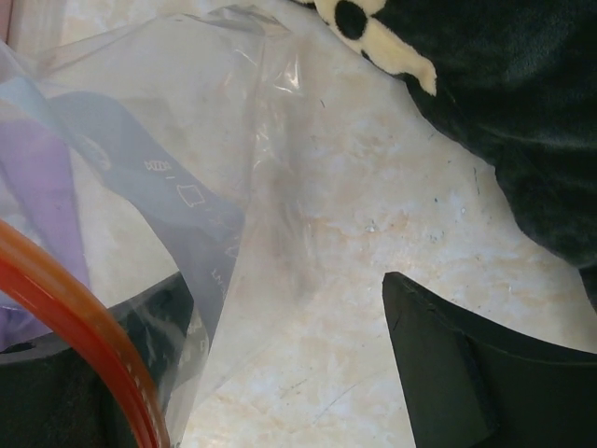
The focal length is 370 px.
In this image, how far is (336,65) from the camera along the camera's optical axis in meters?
0.319

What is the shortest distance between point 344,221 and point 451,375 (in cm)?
24.9

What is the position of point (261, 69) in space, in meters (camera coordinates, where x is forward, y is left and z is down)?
(0.322, 0.033, -0.139)

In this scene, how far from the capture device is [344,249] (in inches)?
13.20

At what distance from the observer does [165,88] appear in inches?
12.99

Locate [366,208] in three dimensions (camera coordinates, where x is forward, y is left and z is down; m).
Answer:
(0.330, -0.061, -0.017)

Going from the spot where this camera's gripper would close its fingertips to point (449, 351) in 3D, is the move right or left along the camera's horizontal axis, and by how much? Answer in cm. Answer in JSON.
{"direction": "right", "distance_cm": 4.0}

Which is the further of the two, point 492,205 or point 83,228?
point 83,228

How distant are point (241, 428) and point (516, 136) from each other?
349 millimetres

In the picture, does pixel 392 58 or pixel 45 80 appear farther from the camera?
pixel 45 80

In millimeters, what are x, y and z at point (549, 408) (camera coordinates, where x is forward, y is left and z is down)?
(57, -40, 29)

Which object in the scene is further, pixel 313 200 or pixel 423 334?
pixel 313 200

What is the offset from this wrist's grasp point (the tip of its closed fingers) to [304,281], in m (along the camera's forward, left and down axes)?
(0.191, -0.009, 0.030)

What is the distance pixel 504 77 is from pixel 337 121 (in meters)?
0.137

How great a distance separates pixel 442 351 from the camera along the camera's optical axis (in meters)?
0.092

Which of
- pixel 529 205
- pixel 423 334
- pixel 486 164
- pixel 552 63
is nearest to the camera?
pixel 423 334

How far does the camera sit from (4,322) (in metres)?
0.324

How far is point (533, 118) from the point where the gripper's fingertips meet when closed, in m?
0.183

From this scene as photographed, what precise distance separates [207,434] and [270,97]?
0.331m

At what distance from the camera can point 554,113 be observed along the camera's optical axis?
8.15 inches

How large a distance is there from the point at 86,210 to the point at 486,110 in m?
0.348

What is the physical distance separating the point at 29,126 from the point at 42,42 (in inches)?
3.03

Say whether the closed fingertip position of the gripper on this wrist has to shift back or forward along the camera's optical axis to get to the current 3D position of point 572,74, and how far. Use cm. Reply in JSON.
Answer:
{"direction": "forward", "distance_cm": 4.2}

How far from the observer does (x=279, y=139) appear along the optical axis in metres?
0.328

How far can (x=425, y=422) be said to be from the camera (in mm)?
109

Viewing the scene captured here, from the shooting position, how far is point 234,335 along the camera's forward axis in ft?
1.146

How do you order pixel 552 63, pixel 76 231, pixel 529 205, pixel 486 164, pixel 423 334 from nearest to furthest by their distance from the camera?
pixel 423 334 < pixel 552 63 < pixel 529 205 < pixel 486 164 < pixel 76 231
